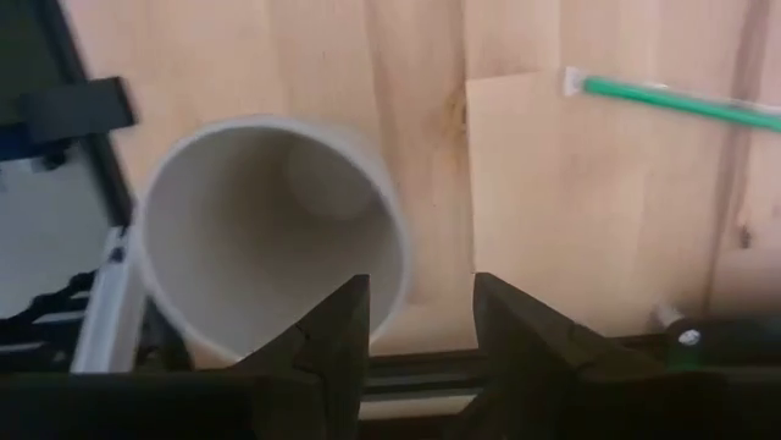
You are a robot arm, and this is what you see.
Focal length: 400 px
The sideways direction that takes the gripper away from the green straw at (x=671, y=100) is left.
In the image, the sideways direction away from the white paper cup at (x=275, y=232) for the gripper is right.
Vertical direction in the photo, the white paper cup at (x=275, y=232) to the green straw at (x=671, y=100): up.
